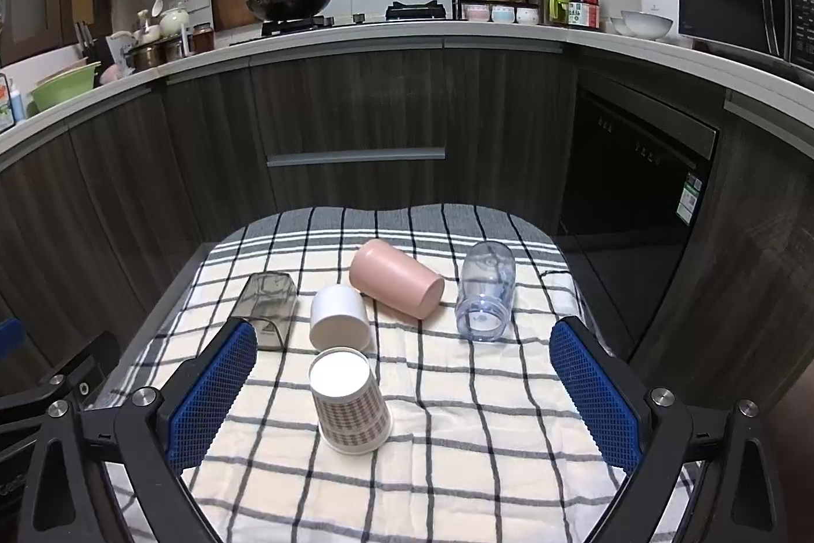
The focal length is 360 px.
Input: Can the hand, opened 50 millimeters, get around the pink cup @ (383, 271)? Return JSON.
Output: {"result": false}
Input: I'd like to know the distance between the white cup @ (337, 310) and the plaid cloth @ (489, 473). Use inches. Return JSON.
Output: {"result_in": 8.9}
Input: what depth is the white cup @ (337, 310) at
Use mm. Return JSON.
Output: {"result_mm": 368}
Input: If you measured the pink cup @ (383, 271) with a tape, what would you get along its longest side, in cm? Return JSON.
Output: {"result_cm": 12.0}
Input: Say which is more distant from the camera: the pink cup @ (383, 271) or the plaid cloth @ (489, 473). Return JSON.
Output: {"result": "pink cup"}
